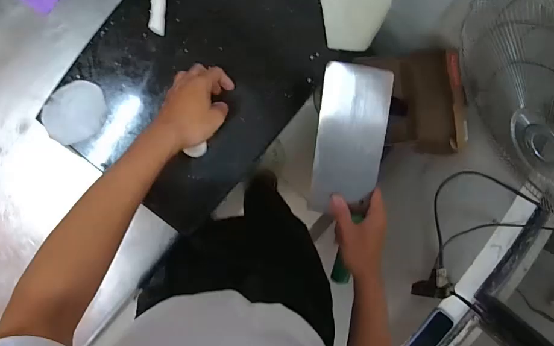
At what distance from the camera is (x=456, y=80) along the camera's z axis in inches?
35.73

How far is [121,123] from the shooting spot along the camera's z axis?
511 mm

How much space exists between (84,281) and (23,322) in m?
0.072

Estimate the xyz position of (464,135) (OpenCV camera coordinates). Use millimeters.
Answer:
(532, -106, 940)

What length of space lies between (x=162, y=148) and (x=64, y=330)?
0.697 ft

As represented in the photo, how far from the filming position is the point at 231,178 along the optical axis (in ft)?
1.810

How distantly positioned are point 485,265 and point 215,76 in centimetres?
69.2

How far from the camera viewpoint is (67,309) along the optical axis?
0.267 metres

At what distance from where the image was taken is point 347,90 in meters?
0.464

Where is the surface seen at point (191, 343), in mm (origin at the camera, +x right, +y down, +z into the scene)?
(-64, 136, 269)

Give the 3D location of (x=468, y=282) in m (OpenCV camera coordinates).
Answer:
(0.444, 0.228, 0.728)

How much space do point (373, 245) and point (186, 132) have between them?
11.29 inches

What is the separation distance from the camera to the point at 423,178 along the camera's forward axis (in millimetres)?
1027

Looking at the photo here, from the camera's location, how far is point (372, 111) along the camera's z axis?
0.467 meters

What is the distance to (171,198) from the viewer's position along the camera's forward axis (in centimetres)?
54.3

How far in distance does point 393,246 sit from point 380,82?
2.310 feet

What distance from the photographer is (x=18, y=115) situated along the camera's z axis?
487 millimetres
